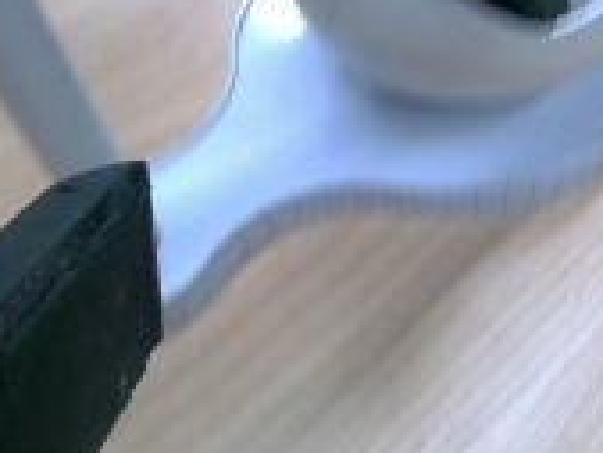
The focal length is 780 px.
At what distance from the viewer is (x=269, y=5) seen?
1.048 feet

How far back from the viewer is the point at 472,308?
238mm

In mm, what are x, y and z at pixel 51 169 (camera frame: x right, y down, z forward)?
(-67, -16, 216)

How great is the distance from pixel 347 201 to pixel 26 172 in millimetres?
123

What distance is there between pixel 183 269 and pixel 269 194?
0.037 meters

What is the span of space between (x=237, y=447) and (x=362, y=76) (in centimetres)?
13.8

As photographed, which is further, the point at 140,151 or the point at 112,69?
the point at 112,69

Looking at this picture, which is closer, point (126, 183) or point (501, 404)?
point (126, 183)

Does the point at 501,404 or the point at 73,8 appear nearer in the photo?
the point at 501,404

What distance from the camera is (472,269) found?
0.245m

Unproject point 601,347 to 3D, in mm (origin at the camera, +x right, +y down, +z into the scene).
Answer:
(88, 36, 223)

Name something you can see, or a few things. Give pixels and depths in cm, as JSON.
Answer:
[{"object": "stand", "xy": [247, 172], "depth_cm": 26.6}]

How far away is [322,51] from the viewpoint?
29.7cm

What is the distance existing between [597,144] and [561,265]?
45 millimetres

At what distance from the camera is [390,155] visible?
0.261 m

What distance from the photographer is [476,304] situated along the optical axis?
0.238 metres

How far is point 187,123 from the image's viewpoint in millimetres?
301

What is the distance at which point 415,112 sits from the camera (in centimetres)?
27.1
